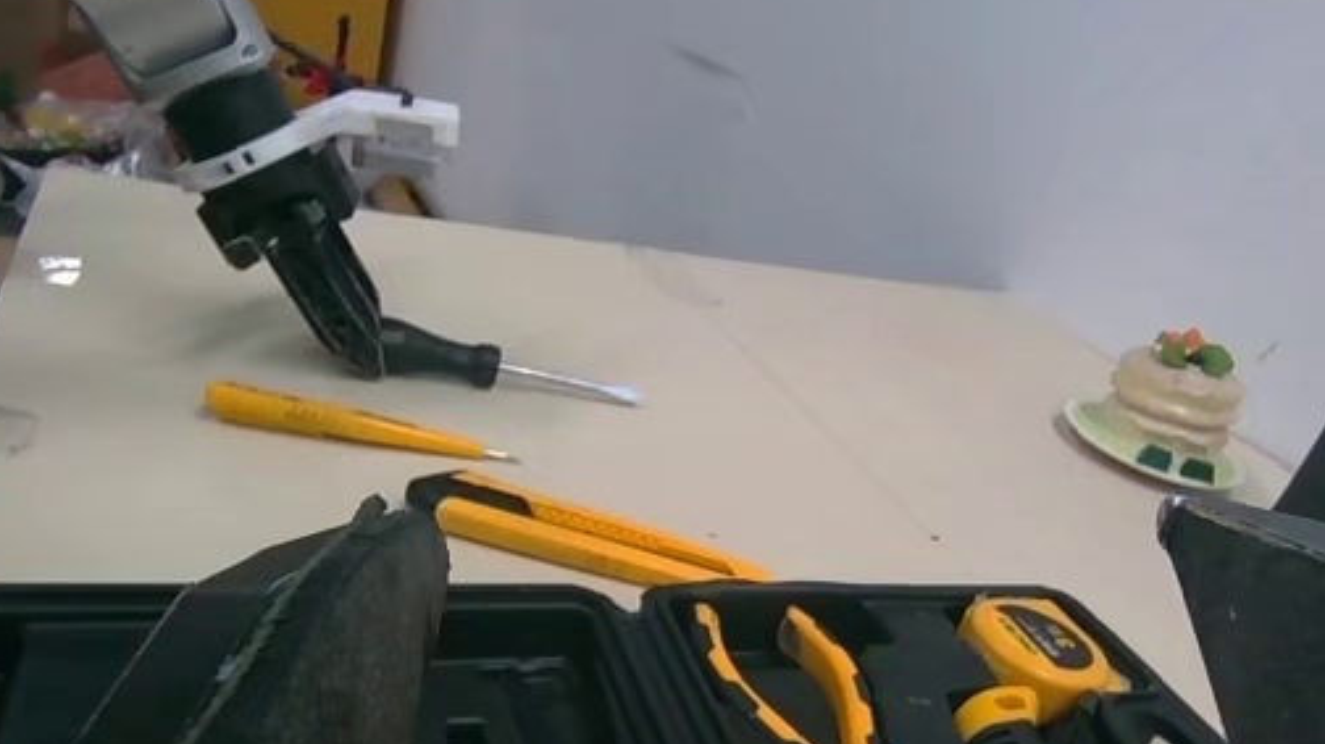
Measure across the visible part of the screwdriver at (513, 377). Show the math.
True span ≈ 11.7 cm
Edges: (382, 343), (613, 404)
Apparent span = √((613 − 382)² + (404 − 343)²) = 239 px
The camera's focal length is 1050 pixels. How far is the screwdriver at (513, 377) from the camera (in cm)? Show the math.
Distance from the camera = focal length × true span ÷ apparent span = 1050 × 11.7 ÷ 239 = 51.4 cm
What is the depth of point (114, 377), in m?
0.416
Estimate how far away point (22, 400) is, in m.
0.386
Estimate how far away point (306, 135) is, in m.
0.433
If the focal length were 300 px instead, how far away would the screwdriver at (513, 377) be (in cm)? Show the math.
Distance from the camera = focal length × true span ÷ apparent span = 300 × 11.7 ÷ 239 = 14.7 cm
